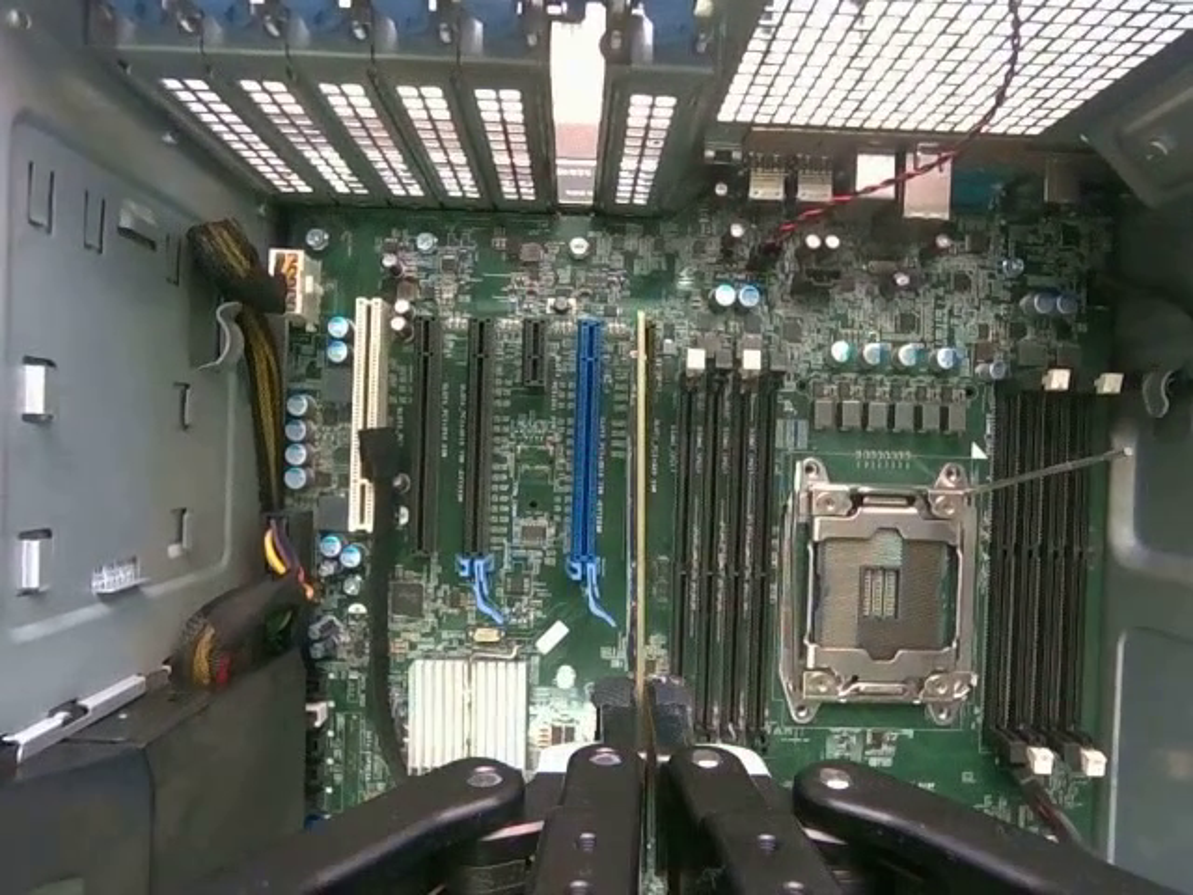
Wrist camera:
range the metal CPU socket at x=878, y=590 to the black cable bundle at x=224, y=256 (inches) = 10
